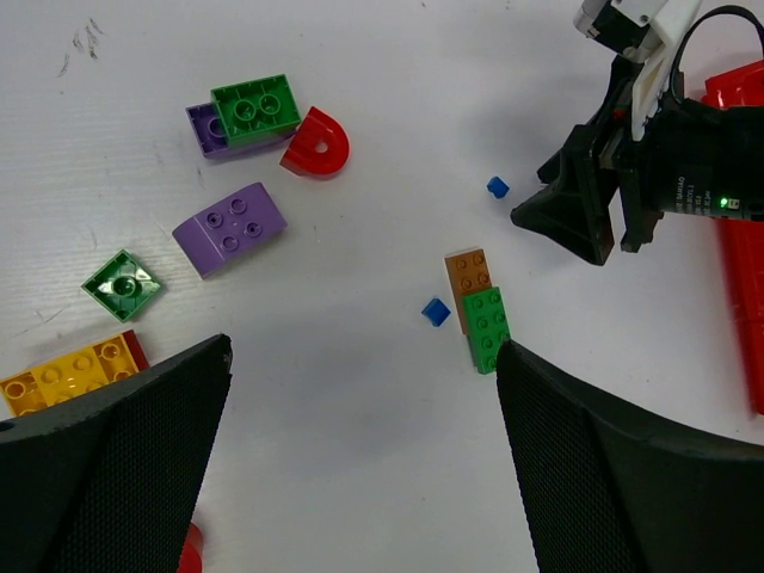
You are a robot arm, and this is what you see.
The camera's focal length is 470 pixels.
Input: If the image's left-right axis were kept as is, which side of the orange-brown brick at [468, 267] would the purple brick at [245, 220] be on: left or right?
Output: Left.
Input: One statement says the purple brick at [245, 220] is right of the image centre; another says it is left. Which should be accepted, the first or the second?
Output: The second.
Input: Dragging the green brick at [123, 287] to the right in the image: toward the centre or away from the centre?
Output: Toward the centre.
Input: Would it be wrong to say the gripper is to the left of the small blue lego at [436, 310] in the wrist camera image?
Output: No.
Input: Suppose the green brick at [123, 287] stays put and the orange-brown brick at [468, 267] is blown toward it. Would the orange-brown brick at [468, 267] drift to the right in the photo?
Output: No.
